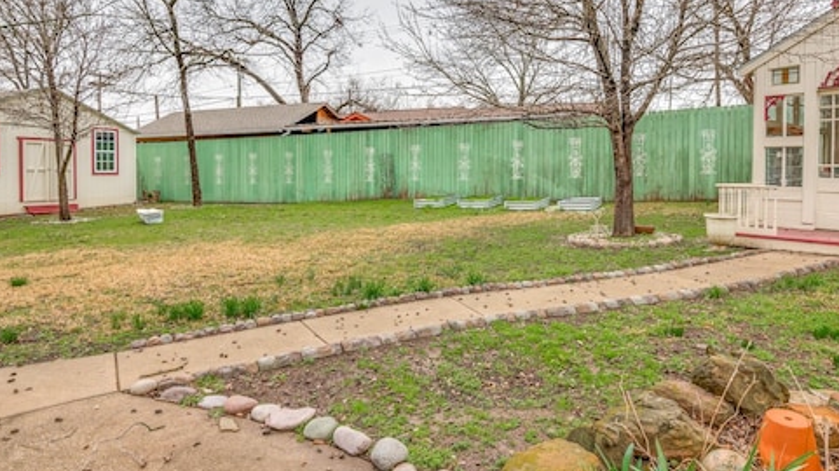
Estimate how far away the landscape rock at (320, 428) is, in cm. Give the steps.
Edges: (303, 427), (336, 427)
Physical span ~ 16.4 cm
Apparent span = 336 - 303 = 33 px
Focal length ~ 540 px
Distance from the camera = focal length * physical span / apparent span = 540 * 16.4 / 33 = 268.4 cm
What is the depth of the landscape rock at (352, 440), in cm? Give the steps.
Edges: (333, 432), (368, 449)
Physical span ~ 18.6 cm
Apparent span = sqrt((368 - 333)**2 + (449 - 432)**2) = 39 px
Distance from the camera = focal length * physical span / apparent span = 540 * 18.6 / 39 = 257.5 cm
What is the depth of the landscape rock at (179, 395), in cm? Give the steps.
Edges: (159, 394), (196, 394)
Physical span ~ 21.2 cm
Apparent span = 196 - 159 = 37 px
Distance from the camera = focal length * physical span / apparent span = 540 * 21.2 / 37 = 309.4 cm
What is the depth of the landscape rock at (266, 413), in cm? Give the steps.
Edges: (249, 417), (280, 406)
Physical span ~ 17.3 cm
Apparent span = sqrt((280 - 249)**2 + (417 - 406)**2) = 33 px
Distance from the camera = focal length * physical span / apparent span = 540 * 17.3 / 33 = 283.1 cm
